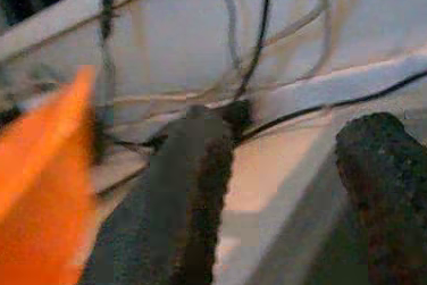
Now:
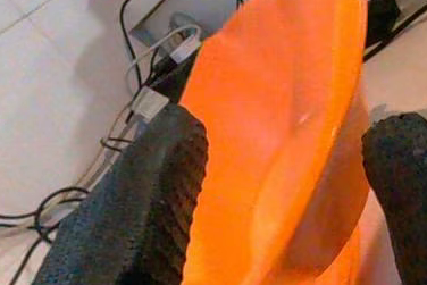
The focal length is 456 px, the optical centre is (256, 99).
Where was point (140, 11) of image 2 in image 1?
[0, 52]
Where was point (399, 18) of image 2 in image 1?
[249, 126]
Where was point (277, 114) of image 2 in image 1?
hidden
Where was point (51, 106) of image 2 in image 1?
out of view
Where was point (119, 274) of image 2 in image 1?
on the gripper
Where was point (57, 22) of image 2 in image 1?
out of view
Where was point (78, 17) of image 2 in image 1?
out of view
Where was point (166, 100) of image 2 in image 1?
out of view
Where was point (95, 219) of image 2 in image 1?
on the gripper
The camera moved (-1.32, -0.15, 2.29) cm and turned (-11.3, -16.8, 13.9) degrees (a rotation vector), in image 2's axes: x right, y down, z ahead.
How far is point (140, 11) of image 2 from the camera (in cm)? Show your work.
In image 1: (0, 52)
Lens distortion: small
With the camera's turn undone = (0, 52) rotated by (11.3, 16.8, -13.9) degrees = (136, 12)
Parallax in x = 136 − 140 = -4 px, too small to triangulate
Estimated depth ≈ 80.6 cm
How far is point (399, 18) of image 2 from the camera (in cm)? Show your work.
In image 1: (249, 126)
Lens distortion: small
With the camera's turn undone = (249, 126) rotated by (11.3, 16.8, -13.9) degrees = (381, 19)
Parallax in x = 381 − 399 = -18 px
Pixels from centre = 381 − 256 = 125 px
Depth = (focal length × move right − pixels from centre × move ahead) ÷ parallax = (456 × (-1.32) − 125 × 2.29) ÷ (-18) = (-601.92 − 286.25) ÷ (-18) = -888.17 ÷ (-18) = 49.3 cm
